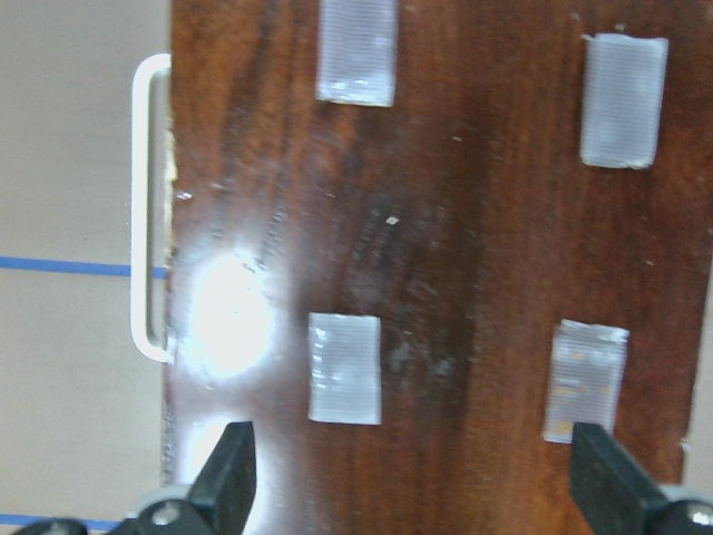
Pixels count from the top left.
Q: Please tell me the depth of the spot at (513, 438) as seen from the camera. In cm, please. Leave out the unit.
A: 26.5
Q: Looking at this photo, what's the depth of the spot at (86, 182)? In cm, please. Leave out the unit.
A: 44.0
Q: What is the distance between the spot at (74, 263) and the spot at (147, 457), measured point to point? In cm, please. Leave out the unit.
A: 18.4
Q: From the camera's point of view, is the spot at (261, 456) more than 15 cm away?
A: Yes
